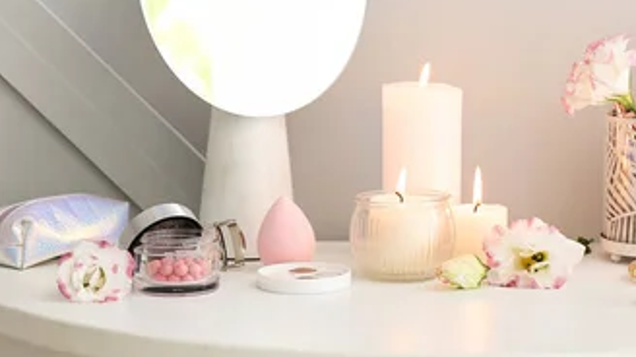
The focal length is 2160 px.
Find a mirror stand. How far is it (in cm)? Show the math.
Pixel: (245, 171)
Edges: (247, 257), (251, 117)
Apparent size = √((251 − 247)² + (257 − 117)²) = 140 px
True size ≈ 12.9 cm
Distance from the camera = focal length × true size / apparent size = 2160 × 12.9 / 140 = 199.0 cm
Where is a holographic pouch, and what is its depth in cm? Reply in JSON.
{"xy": [47, 227], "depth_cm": 189.7}
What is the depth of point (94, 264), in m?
1.757
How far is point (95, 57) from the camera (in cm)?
212.1
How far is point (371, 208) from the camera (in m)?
1.852
